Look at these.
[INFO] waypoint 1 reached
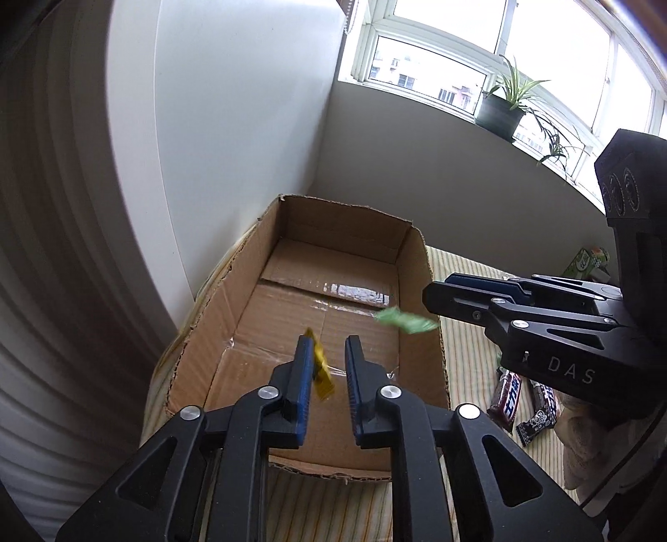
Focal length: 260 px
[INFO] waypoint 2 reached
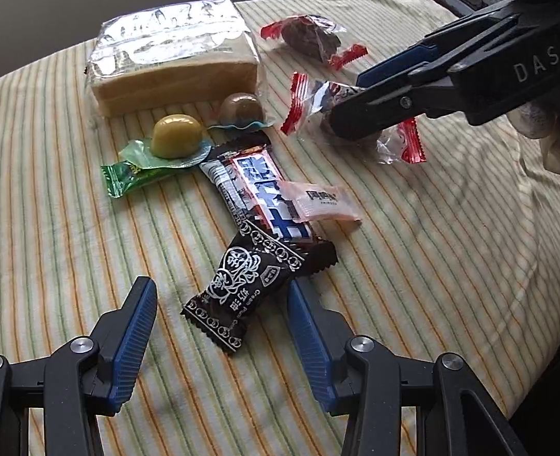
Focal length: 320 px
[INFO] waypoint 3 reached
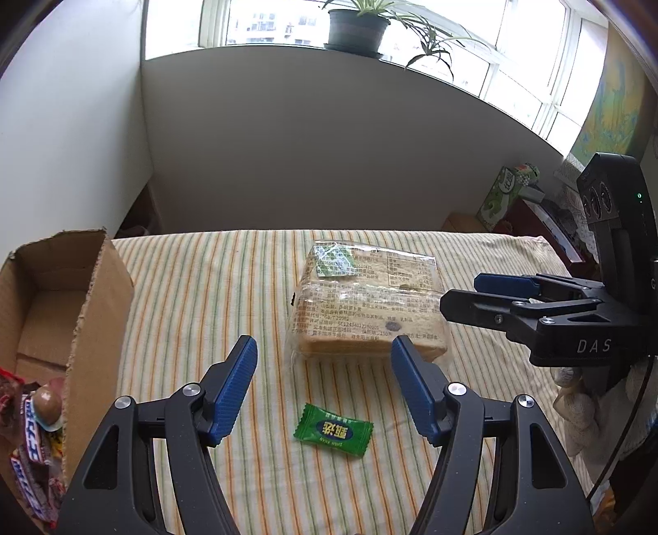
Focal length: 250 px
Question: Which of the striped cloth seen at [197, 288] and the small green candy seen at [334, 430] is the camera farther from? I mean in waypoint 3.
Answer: The striped cloth is the more distant one.

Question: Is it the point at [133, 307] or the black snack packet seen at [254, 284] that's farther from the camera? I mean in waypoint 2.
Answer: The black snack packet seen at [254, 284] lies farther out.

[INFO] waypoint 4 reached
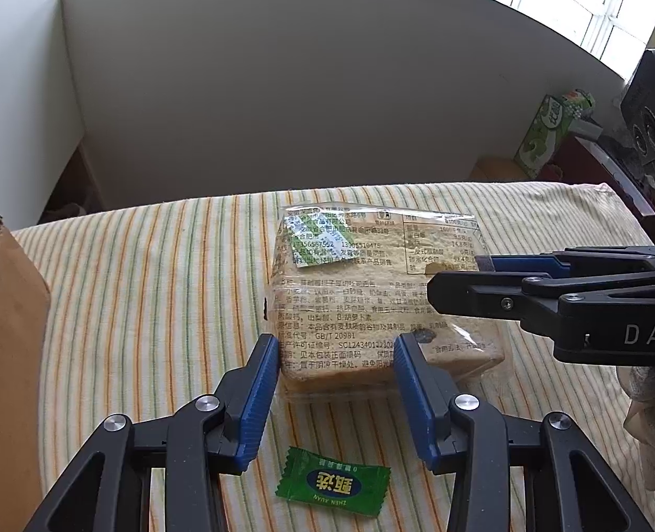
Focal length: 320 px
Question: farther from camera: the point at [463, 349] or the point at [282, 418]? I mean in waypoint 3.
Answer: The farther one is the point at [463, 349].

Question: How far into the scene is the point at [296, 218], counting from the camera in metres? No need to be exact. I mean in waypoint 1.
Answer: Its depth is about 0.30 metres.

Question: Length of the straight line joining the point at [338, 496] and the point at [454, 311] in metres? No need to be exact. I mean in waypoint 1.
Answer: Estimated: 0.15 metres.

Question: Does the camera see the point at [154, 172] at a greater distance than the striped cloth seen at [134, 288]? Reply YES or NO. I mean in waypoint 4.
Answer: YES

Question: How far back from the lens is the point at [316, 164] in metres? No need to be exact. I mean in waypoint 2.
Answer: 0.17 metres or so.

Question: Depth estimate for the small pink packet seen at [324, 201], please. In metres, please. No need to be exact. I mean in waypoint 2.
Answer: Roughly 0.14 metres.

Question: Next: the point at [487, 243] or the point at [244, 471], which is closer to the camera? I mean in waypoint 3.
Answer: That's the point at [244, 471].

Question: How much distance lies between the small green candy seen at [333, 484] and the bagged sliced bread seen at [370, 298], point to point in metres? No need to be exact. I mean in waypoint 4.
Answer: About 0.08 metres apart.

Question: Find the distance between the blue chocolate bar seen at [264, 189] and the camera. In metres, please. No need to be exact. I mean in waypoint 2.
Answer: 0.14 metres from the camera.

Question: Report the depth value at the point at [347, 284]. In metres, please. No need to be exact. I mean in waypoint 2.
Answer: 0.14 metres, roughly.

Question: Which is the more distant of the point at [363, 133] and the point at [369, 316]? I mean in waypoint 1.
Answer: The point at [363, 133], it's more distant.

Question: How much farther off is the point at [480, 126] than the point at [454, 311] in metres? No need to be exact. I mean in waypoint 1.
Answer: Roughly 0.43 metres.

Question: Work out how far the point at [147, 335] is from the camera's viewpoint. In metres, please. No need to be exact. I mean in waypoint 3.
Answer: 0.15 metres or so.

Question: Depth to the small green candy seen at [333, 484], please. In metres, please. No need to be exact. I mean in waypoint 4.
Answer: The camera is 0.12 metres from the small green candy seen at [333, 484].

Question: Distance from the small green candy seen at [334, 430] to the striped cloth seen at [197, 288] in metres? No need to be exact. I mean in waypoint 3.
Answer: roughly 0.15 metres

